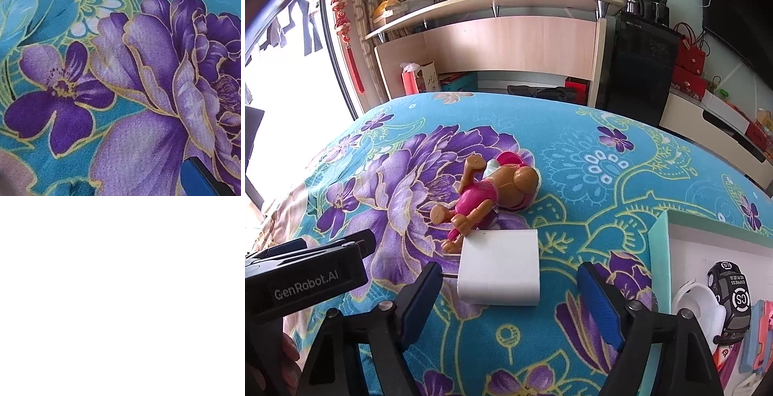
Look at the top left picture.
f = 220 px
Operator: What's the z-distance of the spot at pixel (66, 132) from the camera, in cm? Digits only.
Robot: 12.2
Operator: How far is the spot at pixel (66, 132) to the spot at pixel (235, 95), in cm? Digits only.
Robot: 12.7
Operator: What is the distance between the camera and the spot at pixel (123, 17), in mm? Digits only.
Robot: 171
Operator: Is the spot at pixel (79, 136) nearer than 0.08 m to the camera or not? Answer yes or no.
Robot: No
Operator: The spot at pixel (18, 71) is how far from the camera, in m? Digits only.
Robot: 0.127
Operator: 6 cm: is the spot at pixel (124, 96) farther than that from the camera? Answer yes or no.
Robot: Yes
